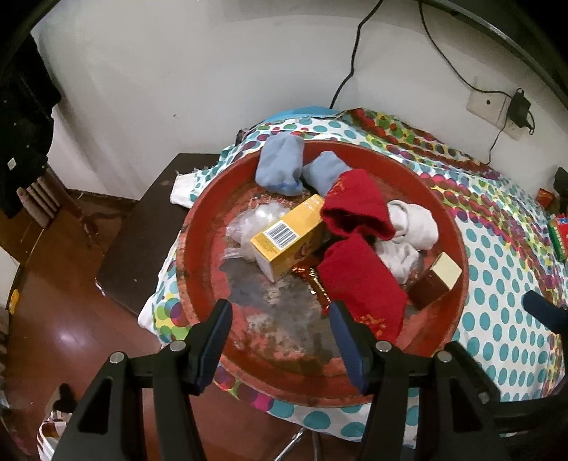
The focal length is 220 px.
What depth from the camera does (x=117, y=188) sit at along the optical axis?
39.67 inches

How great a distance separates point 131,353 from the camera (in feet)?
2.48

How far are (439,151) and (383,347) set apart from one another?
46.3cm

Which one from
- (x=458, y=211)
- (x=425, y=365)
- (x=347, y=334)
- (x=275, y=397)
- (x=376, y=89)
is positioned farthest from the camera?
(x=376, y=89)

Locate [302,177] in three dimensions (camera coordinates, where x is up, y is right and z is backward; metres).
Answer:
(0.092, 0.032, -0.292)

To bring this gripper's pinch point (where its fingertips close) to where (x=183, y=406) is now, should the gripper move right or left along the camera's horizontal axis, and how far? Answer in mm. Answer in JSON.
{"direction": "left", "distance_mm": 27}

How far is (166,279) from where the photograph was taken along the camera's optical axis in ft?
0.84

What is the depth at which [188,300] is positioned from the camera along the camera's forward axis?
179mm

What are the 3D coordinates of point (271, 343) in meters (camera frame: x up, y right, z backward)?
(-0.094, -0.008, -0.193)

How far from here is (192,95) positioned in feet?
1.44

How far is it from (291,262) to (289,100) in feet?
1.26

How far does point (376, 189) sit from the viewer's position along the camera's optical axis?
0.20 metres

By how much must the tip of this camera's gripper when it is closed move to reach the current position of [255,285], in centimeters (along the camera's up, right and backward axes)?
(-0.8, -2.6, -9.4)

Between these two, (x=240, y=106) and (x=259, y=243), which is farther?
(x=240, y=106)

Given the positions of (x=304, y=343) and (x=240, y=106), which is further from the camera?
(x=240, y=106)

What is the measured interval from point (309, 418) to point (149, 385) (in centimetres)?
16.0

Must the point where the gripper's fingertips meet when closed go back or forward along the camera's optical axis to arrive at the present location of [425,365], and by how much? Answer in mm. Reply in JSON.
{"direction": "back", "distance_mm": 69}

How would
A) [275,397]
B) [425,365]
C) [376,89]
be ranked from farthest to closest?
[376,89] → [275,397] → [425,365]

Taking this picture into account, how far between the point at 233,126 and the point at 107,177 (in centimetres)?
98.9

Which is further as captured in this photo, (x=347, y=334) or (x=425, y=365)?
(x=347, y=334)

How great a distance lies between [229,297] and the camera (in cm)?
21.9

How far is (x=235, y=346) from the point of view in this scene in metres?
0.19

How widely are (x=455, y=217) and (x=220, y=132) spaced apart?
1.909ft

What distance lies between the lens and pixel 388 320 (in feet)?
0.50

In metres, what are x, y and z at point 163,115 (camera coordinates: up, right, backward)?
(0.396, -0.357, -0.515)

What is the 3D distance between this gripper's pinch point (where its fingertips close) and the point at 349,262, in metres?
0.07

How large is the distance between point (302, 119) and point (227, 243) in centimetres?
26.7
